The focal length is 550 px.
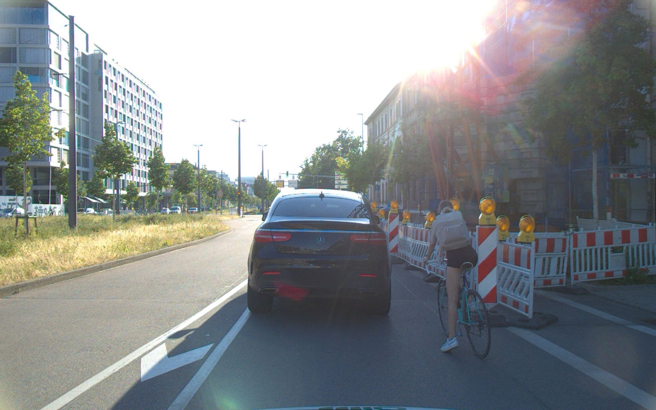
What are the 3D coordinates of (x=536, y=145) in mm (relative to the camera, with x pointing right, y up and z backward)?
(5878, 1543, -15974)

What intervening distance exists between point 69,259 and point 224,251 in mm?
5944

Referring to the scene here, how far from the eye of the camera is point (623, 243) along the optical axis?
35.0 ft

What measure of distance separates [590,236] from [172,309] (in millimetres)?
7647

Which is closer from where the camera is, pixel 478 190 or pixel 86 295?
pixel 86 295

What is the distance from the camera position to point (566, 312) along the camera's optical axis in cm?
827

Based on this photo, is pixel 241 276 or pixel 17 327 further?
pixel 241 276

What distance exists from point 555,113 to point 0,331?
1064 centimetres

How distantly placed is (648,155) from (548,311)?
10048 mm

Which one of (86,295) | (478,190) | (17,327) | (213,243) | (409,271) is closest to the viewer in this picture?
(17,327)

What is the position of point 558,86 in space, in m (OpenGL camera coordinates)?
(5.42, 2.63, -13.26)

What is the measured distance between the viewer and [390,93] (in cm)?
5494

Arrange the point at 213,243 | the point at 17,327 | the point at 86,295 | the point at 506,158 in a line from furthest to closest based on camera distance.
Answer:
1. the point at 213,243
2. the point at 506,158
3. the point at 86,295
4. the point at 17,327

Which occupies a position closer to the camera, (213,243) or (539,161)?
(539,161)

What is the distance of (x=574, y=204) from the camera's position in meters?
19.1

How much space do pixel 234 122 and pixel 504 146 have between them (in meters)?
61.0

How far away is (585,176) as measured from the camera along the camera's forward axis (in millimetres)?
19608

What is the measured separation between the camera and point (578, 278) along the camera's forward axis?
408 inches

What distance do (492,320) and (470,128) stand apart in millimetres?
9950

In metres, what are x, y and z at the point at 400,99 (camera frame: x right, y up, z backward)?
(6.45, 9.31, -52.52)

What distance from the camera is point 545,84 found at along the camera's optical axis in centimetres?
1220

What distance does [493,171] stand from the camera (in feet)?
49.3

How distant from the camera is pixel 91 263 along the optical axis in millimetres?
12155
